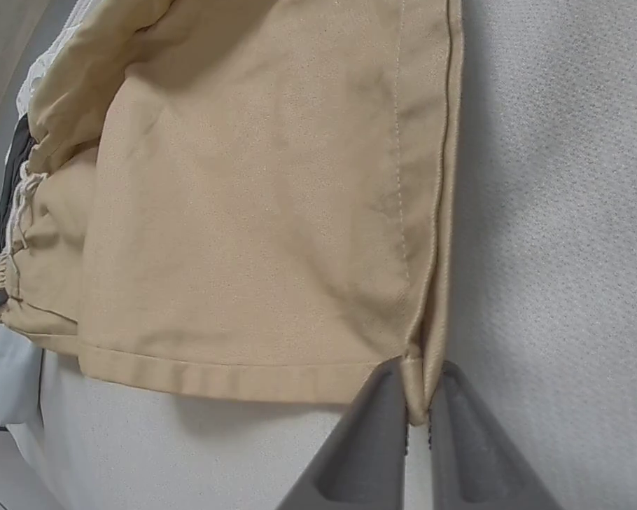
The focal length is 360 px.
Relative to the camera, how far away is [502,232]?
89 mm

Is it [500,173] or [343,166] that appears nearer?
[500,173]

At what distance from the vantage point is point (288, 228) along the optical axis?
0.128 meters

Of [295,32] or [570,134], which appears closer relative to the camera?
[570,134]

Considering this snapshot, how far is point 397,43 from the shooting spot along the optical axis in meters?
0.102

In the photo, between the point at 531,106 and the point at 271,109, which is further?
the point at 271,109

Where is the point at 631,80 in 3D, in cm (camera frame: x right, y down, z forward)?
(8.0, -4.2, 6.3)

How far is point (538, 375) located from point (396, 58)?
102mm

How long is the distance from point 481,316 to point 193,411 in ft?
0.485

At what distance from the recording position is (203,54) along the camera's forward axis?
0.570ft

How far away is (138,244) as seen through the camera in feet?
0.568

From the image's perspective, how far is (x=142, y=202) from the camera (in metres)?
0.177

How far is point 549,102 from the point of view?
0.080m

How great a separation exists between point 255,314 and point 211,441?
0.263 feet

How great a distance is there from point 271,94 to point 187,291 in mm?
87

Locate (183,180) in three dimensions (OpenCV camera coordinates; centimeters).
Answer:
(-6.3, -3.2, 16.5)

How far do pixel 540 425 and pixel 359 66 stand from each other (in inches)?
4.82

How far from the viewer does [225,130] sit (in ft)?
0.510

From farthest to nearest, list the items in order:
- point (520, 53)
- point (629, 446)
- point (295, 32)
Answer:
point (295, 32) > point (520, 53) > point (629, 446)

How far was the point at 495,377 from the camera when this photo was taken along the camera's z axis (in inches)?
3.47

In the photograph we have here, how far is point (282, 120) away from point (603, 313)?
125 millimetres

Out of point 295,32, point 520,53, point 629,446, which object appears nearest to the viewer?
point 629,446

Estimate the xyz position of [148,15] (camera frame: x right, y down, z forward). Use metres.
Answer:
(-0.110, -0.133, 0.184)
